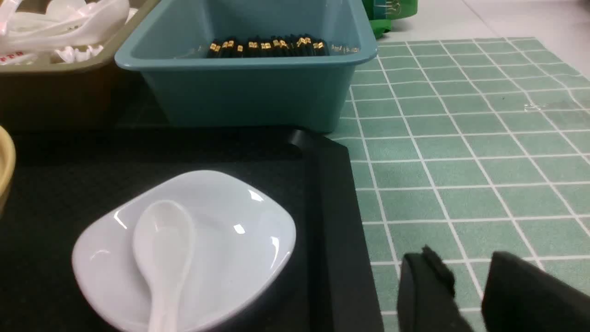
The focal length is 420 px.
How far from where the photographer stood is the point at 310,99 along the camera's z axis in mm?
368

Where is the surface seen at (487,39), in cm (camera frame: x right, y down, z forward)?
(24.0, -17.5, 54.9)

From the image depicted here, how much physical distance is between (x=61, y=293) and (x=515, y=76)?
0.476 m

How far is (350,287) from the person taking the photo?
9.26 inches

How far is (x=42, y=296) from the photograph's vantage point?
0.875ft

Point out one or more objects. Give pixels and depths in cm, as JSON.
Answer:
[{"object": "green gridded tablecloth", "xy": [461, 152], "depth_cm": 36.7}, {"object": "white plate", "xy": [216, 240], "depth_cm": 28.1}, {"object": "white spoon", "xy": [161, 249], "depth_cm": 27.7}]

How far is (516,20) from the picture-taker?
1.946 ft

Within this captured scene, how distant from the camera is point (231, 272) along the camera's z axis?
0.834 feet

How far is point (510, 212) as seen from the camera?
0.309 m

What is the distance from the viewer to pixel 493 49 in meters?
0.525

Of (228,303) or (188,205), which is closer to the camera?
(228,303)

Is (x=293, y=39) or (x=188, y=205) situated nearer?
(x=188, y=205)

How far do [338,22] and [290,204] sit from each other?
29.2cm

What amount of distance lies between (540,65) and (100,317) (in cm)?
50.7

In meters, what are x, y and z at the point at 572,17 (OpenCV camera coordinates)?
(0.383, -0.223, 0.597)

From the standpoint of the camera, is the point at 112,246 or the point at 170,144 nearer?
the point at 112,246

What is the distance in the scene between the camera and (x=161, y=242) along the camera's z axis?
0.282m

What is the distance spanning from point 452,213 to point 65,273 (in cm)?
27.4
